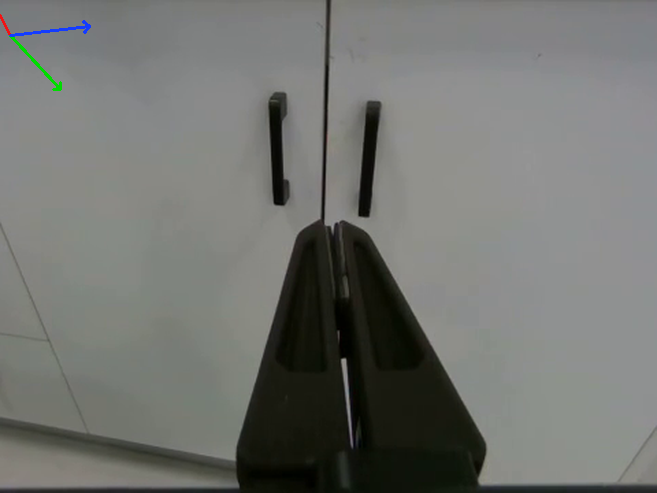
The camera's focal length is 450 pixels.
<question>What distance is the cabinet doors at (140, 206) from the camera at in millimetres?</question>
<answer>459 mm</answer>
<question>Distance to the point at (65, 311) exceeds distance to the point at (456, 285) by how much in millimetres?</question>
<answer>103 mm</answer>
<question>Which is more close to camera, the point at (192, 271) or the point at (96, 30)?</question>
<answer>the point at (96, 30)</answer>
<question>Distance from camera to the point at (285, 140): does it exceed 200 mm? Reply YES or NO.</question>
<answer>YES</answer>
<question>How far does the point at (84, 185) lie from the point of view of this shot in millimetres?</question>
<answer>456 mm</answer>
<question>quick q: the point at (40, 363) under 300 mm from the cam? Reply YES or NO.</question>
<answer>NO</answer>
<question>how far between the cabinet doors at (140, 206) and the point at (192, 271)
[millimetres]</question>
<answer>92 mm</answer>
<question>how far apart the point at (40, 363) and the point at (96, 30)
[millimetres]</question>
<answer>496 mm</answer>
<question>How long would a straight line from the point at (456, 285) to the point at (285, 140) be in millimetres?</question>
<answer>223 mm</answer>
